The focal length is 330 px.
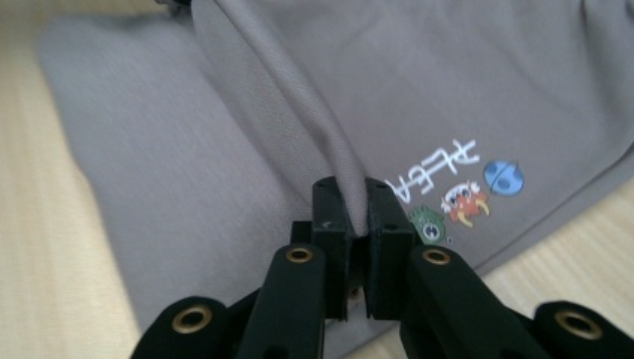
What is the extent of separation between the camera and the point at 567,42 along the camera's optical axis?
0.617ft

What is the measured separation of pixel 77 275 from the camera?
14.6 cm

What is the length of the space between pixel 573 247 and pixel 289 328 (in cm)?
15.5

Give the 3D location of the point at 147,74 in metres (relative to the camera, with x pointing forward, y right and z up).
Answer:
(0.195, -0.102, 0.064)

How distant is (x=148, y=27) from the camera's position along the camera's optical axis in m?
0.215

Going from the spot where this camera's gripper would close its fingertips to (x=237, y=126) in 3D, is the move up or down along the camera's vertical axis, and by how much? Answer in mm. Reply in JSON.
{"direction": "up", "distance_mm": 35}

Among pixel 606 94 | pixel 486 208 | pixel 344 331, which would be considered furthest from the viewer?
pixel 606 94

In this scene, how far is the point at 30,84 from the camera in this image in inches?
7.95

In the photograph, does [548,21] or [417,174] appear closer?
[417,174]

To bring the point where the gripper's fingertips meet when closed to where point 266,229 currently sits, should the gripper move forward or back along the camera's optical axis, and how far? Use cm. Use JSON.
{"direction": "forward", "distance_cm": 3.1}

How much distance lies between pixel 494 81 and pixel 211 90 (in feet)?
0.531

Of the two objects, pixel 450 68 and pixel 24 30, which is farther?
pixel 24 30

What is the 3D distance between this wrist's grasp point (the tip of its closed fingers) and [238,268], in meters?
0.054

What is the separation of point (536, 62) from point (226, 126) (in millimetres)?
179

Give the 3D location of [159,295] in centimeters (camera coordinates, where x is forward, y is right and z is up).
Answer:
(12.7, -6.2, -4.6)

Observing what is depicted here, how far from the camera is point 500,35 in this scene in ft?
0.637

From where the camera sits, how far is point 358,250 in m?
0.085

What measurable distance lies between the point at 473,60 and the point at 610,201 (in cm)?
10.0

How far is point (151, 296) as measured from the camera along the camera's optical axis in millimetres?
126

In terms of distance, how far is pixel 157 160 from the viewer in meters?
0.171

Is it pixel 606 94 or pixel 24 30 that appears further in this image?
pixel 24 30

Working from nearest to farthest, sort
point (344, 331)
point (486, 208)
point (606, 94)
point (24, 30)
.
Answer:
point (344, 331) → point (486, 208) → point (606, 94) → point (24, 30)

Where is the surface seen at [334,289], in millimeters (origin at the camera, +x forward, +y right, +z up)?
(75, 4, -25)

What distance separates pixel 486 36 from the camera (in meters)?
0.195

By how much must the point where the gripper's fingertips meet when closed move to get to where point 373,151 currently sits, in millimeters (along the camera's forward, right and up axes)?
(58, 21, 21)

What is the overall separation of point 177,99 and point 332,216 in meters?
0.148

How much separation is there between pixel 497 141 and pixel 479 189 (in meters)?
0.033
